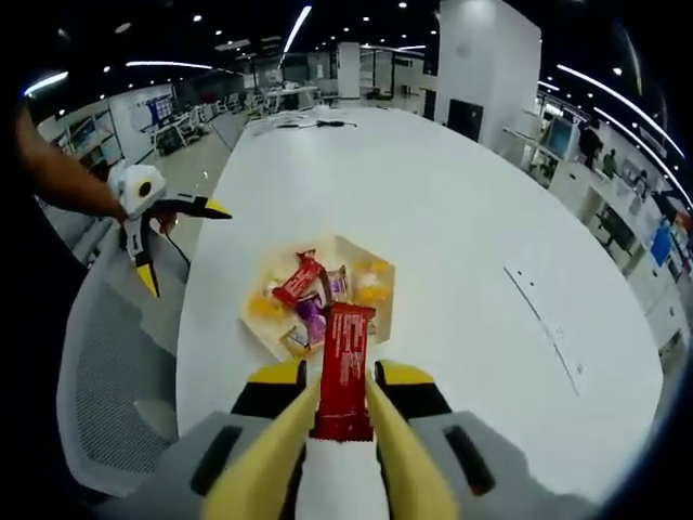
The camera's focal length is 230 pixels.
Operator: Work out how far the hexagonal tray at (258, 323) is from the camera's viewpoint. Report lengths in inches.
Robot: Its depth is about 11.1in.
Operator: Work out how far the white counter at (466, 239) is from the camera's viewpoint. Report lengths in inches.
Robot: Its depth is about 16.1in.
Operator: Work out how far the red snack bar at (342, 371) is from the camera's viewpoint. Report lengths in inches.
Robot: Its depth is about 4.8in.
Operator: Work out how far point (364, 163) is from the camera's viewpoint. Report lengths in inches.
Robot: Its depth is about 25.7in.
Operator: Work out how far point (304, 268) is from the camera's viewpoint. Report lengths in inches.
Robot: Its depth is about 12.9in.
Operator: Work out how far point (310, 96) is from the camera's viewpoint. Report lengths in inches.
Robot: Its depth is about 171.8in.
